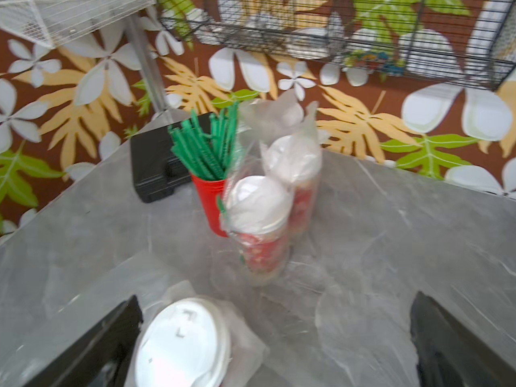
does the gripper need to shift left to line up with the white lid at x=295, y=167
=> No.
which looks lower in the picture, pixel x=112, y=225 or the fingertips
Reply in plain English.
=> In the picture, the fingertips appear lower than pixel x=112, y=225.
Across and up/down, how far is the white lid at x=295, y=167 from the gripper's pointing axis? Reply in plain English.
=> The gripper should go 3.9cm to the right and 10.5cm down.
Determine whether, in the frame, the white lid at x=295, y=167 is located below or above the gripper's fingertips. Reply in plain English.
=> The white lid at x=295, y=167 appears above the gripper's fingertips in the frame.
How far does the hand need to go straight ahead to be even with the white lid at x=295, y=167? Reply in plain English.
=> Roughly 30.3cm.
